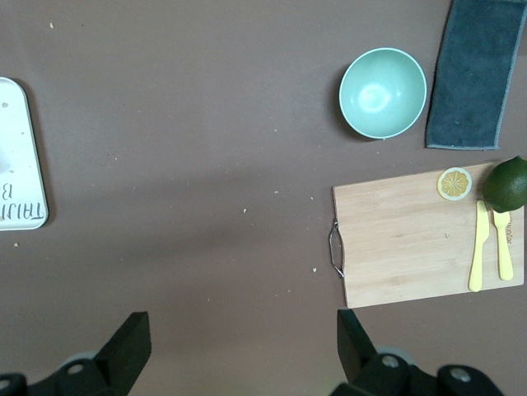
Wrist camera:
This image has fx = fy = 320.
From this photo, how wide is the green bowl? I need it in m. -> 0.132
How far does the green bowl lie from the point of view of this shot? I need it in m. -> 0.521
